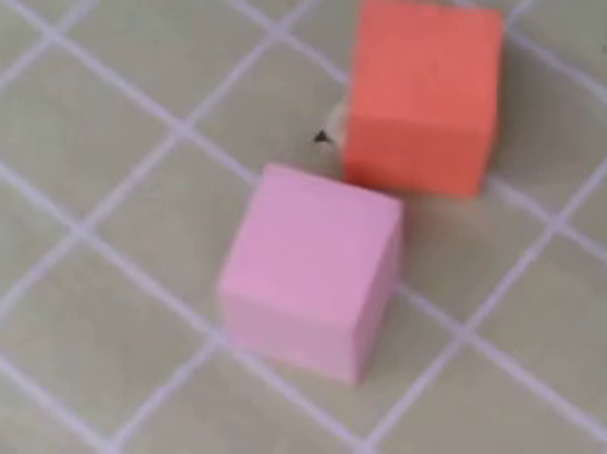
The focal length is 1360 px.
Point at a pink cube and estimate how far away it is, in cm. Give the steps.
Location: (309, 275)
Edge pixels: (281, 360), (338, 183)
Apparent size = √((338 − 281)² + (360 − 183)²) = 186 px
True size ≈ 4.6 cm
Distance from the camera = focal length × true size / apparent size = 1360 × 4.6 / 186 = 33.6 cm
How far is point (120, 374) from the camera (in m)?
0.34
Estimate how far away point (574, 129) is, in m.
0.37
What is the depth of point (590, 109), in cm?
37.0
